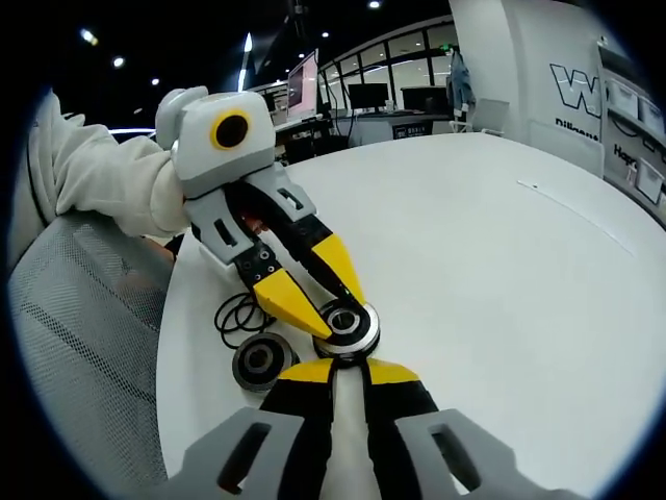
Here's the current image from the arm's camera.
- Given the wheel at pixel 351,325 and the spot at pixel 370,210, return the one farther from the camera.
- I'd go with the spot at pixel 370,210.
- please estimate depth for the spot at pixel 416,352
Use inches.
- About 4.7in.
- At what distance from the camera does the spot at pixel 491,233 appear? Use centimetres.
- Estimated at 19.4cm.
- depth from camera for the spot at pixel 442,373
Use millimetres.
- I'd say 105mm.
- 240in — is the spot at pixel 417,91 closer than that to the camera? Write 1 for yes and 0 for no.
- 1
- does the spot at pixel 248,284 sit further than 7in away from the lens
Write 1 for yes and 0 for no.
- 0
